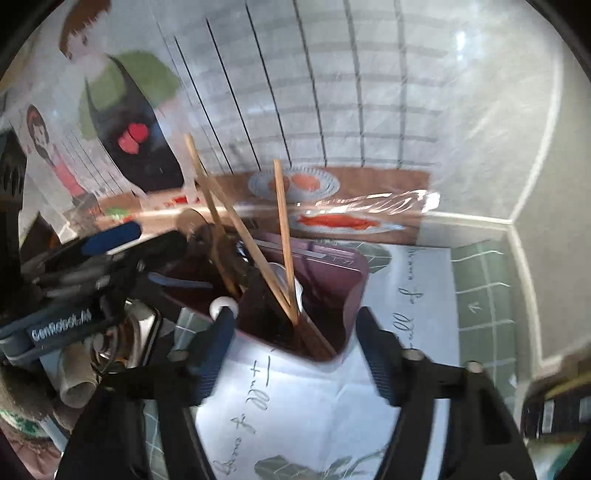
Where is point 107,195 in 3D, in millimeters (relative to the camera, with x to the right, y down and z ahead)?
(-425, -126, 377)

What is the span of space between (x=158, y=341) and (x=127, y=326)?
0.08 meters

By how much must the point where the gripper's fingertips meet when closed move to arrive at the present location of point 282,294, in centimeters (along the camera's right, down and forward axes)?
(-1.2, 0.2, 6.9)

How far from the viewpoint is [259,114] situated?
0.20 m

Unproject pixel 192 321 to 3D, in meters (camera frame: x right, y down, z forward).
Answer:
(-0.139, 0.096, 0.280)

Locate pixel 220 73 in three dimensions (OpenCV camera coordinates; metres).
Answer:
(-0.072, -0.173, 0.163)

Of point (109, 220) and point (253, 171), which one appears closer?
point (253, 171)

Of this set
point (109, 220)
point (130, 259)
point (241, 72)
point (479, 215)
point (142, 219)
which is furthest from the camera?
point (109, 220)

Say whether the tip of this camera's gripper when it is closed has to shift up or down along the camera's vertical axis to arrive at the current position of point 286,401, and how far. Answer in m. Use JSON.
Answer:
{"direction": "down", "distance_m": 0.127}

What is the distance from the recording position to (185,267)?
225mm

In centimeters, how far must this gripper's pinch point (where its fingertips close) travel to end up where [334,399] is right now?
14.6

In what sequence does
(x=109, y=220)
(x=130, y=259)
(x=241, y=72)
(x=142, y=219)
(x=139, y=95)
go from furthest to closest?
(x=109, y=220), (x=142, y=219), (x=139, y=95), (x=241, y=72), (x=130, y=259)

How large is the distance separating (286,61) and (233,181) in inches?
6.85

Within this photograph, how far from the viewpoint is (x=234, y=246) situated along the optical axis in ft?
0.70

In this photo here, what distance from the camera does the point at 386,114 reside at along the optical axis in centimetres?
17.0

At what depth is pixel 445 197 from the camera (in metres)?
0.22

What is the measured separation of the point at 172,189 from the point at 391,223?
331mm

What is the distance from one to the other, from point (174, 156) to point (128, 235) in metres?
0.16

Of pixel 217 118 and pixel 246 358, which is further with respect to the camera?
pixel 246 358

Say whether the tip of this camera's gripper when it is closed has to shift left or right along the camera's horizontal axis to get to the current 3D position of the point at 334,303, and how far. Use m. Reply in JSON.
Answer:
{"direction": "right", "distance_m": 0.037}

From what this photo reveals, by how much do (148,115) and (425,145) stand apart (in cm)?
32.6

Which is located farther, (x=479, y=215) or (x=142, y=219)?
(x=142, y=219)

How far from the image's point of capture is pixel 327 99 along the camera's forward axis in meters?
0.17

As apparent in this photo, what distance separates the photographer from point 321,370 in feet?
0.73

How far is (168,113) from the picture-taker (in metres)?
0.21

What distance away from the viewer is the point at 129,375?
61 mm

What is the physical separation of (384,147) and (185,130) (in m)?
0.23
